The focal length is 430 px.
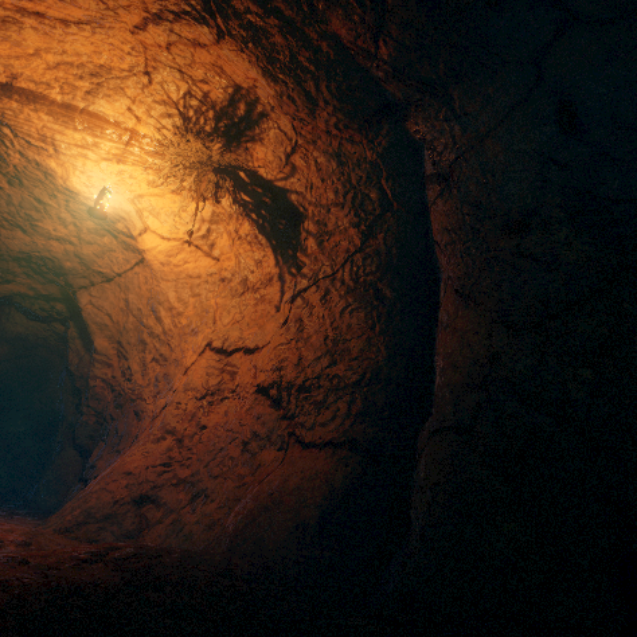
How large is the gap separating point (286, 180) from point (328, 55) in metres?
1.85

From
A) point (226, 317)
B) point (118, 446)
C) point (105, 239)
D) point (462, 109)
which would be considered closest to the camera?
point (462, 109)

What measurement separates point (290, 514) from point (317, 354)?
171 cm

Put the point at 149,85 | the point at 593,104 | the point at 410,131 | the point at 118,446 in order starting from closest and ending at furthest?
the point at 593,104
the point at 410,131
the point at 149,85
the point at 118,446

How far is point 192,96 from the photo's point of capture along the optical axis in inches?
211

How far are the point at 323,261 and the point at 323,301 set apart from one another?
1.83ft

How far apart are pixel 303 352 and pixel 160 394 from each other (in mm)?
3241

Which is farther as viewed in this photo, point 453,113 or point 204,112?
point 204,112

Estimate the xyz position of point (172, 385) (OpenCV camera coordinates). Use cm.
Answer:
(-218, 100, 671)

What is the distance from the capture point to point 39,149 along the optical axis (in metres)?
6.22

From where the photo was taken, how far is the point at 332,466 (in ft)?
12.5

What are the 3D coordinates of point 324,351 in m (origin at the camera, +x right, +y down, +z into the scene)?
(0.08, 0.36, 4.76)

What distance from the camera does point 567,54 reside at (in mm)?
3641

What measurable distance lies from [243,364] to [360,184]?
108 inches

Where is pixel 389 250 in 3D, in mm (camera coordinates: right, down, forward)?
(816, -777, 4849)

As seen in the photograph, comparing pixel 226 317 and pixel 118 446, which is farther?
pixel 118 446

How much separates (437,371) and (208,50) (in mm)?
4095

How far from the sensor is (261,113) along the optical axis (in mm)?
5288

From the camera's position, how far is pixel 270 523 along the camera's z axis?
3.61 m

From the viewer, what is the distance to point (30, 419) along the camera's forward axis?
9241 mm

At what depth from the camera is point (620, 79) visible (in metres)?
3.48

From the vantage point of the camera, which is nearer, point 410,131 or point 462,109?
point 462,109

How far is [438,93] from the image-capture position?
168 inches
